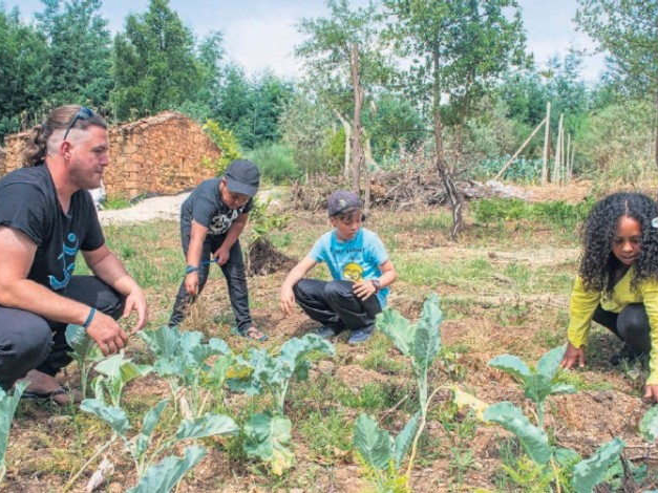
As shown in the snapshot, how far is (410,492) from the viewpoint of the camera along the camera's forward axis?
199cm

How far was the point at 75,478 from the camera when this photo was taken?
6.84 feet

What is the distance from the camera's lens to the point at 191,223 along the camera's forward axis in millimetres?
4467

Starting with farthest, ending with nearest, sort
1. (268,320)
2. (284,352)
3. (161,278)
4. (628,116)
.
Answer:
(628,116), (161,278), (268,320), (284,352)

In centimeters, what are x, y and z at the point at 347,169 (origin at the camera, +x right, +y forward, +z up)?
(45, 1575, 183)

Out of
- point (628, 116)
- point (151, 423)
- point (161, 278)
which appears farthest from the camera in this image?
point (628, 116)

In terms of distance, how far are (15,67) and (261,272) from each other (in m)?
24.3

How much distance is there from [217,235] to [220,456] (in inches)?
88.6

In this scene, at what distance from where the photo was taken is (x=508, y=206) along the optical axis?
405 inches

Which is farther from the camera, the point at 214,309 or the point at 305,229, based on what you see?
the point at 305,229

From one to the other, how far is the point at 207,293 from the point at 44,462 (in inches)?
136

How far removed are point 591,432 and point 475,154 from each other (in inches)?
595

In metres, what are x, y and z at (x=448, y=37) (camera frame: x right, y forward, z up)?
(1.73, 9.62, 3.03)

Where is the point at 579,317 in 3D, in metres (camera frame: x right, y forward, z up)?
(1.29, 3.43, -0.36)

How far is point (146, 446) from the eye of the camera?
2.01 meters

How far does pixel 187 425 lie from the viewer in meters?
1.96

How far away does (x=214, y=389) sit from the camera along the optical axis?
2.55 m

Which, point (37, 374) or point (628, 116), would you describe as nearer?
point (37, 374)

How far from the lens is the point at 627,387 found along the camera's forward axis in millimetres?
3238

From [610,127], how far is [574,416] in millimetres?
19477

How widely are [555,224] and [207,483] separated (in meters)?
8.82

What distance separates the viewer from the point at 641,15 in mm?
7919

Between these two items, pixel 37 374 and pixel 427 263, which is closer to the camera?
pixel 37 374
